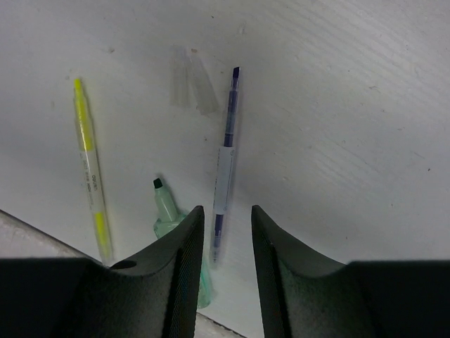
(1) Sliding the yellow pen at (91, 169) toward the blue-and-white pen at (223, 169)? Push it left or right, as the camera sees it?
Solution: Right
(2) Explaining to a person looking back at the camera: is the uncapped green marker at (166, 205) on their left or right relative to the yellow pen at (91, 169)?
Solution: Left
